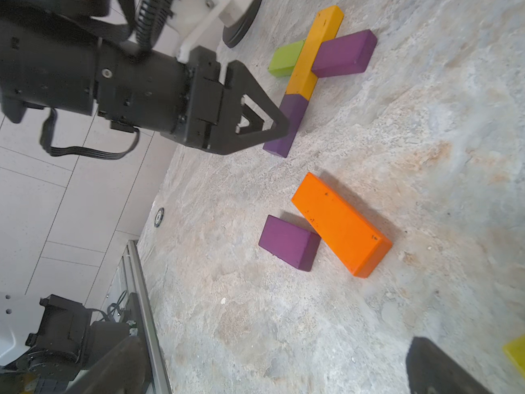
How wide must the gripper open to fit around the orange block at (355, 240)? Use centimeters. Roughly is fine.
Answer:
My estimate is 3 centimeters.
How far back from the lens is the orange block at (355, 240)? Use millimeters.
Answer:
Roughly 178 millimeters.
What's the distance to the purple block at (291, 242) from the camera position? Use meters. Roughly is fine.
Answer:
Around 0.23 meters.
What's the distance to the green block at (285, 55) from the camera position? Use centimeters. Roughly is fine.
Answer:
I'd say 33 centimeters.
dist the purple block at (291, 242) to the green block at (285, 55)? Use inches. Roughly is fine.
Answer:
Roughly 9 inches in a straight line.
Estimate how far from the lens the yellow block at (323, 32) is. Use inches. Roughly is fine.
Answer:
The camera is 11 inches from the yellow block at (323, 32).
